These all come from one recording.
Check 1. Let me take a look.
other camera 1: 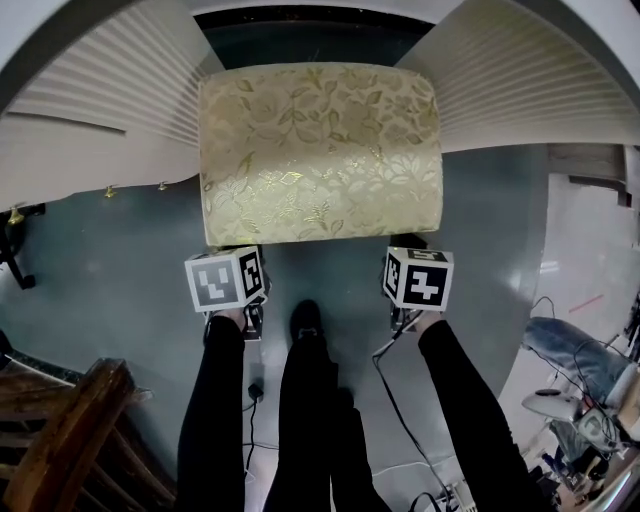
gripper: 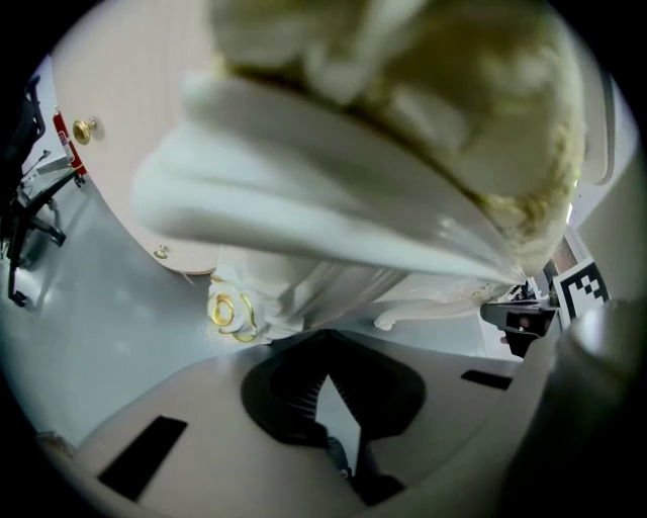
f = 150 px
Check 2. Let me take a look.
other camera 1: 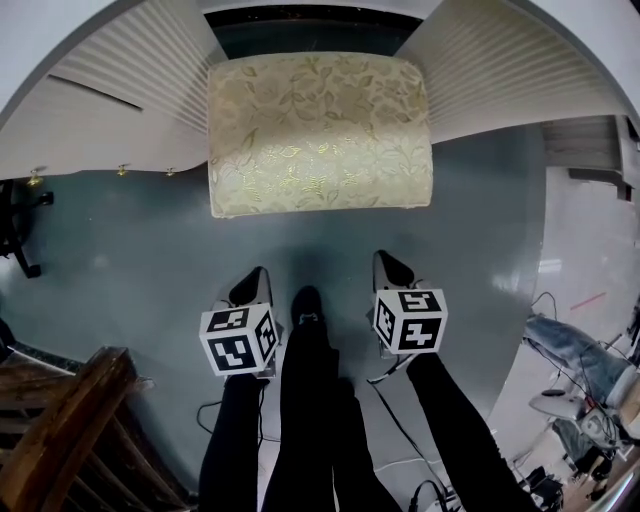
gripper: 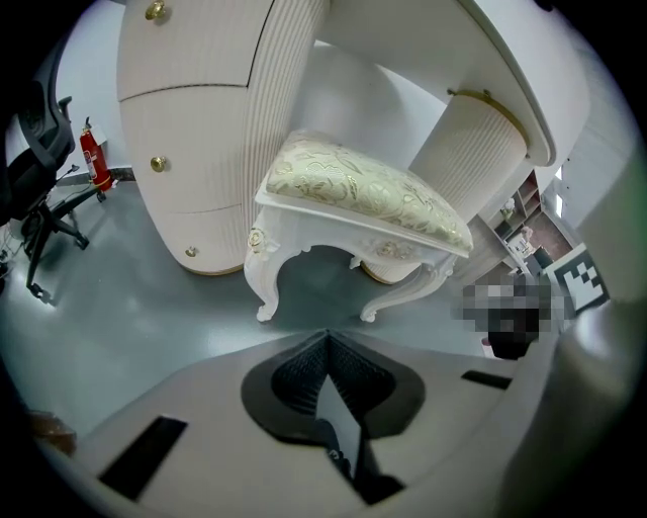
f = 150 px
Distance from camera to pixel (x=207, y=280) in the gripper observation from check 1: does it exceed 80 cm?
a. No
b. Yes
a
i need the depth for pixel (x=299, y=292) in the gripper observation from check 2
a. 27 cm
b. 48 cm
b
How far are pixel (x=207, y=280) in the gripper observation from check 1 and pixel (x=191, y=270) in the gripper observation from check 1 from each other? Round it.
5 cm
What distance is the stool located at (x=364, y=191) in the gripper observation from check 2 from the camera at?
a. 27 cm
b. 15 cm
b
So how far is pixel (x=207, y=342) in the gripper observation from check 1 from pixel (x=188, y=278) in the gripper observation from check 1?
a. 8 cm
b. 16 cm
b
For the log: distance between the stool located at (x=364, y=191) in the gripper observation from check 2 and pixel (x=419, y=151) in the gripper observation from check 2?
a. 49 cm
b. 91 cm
a
